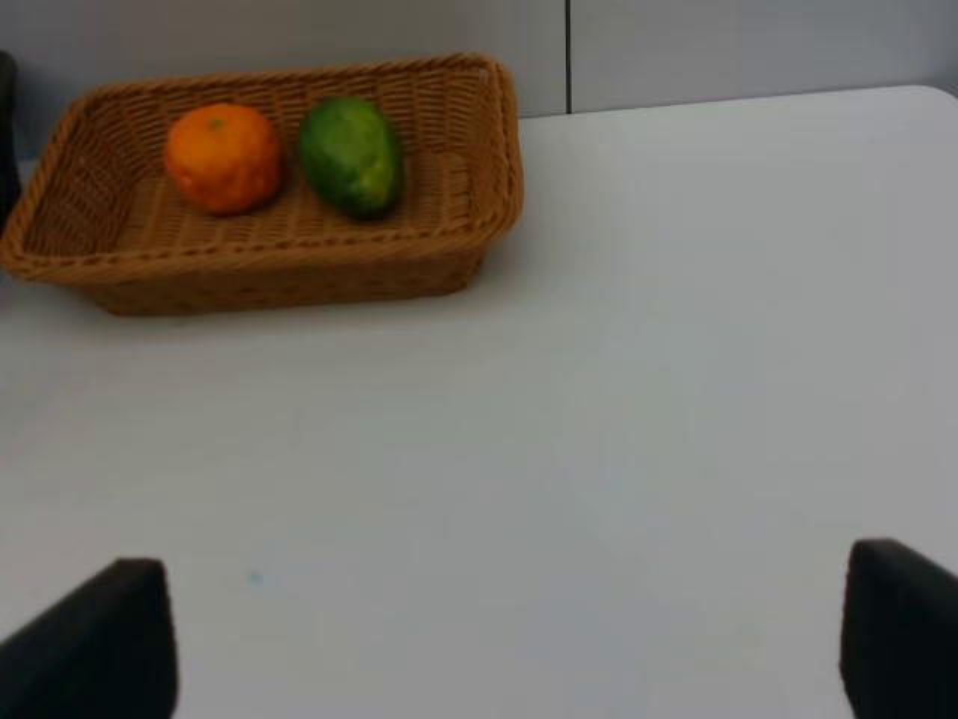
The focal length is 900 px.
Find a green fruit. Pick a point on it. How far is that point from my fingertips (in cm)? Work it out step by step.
Where the fingertips would meet: pixel (510, 597), depth ≈ 12.0 cm
Green fruit: pixel (351, 150), depth ≈ 55.7 cm
Forward = object depth - fingertip depth = 55.7 - 12.0 = 43.7 cm
Right of the fingertips ≈ -8.1 cm
Down from the fingertips ≈ -16.3 cm
Distance = √(forward² + right² + down²) = √(43.7² + (-8.1)² + (-16.3)²) = 47.3 cm
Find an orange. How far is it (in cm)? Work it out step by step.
Pixel: (220, 158)
Edge pixels: (165, 159), (280, 159)
Size in the image = 280 - 165 = 115 px
Physical size ≈ 7.2 cm
Distance from the camera = focal length · physical size / size in the image = 900 · 7.2 / 115 = 56.3 cm
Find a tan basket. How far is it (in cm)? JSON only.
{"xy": [101, 225], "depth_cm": 58.5}
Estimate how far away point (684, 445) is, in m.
0.447
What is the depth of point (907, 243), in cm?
53.8
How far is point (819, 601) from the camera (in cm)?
38.3
